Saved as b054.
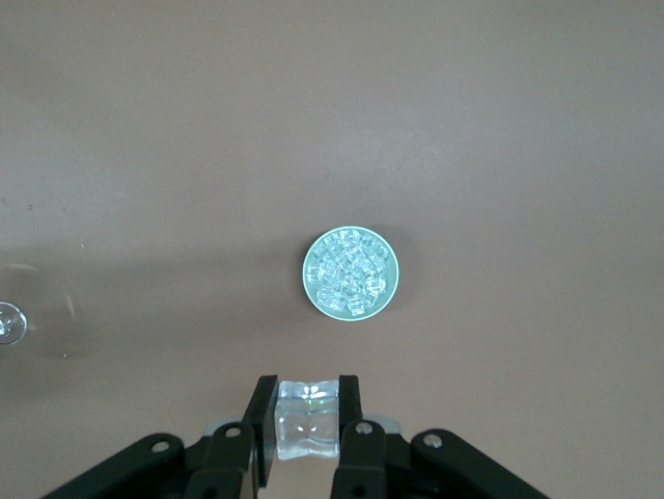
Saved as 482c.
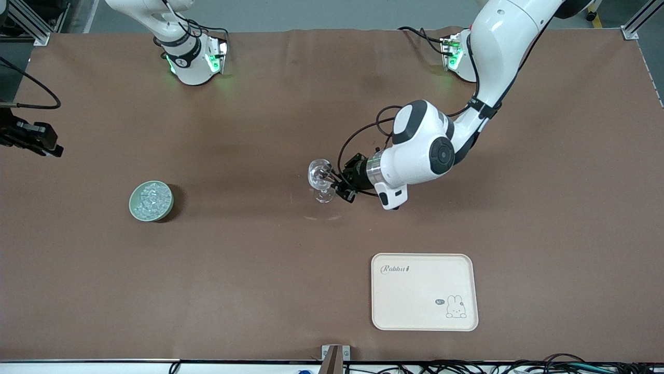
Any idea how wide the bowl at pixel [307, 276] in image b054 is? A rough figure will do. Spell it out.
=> Fourteen centimetres.
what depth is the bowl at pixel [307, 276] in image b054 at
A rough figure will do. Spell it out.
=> Fifty-seven centimetres.
